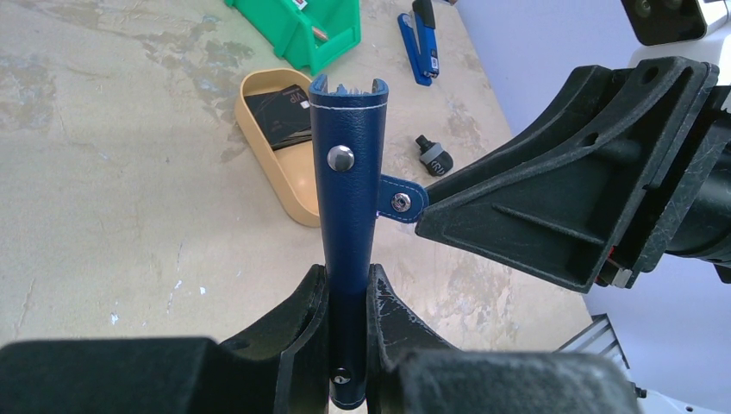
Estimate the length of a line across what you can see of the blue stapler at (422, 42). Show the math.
Real size ≈ 5.5 cm
Edges: (405, 45), (435, 40)
Apparent size = √((435 - 405)² + (45 - 40)²) = 30 px
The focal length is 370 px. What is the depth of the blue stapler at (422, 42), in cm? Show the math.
Depth = focal length · real size / apparent size = 370 · 5.5 / 30 = 67.8 cm
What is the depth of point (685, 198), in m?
0.15
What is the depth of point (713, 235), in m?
0.17
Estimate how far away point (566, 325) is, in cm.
62.9
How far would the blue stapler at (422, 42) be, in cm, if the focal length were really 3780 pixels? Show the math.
Depth = focal length · real size / apparent size = 3780 · 5.5 / 30 = 693.0 cm
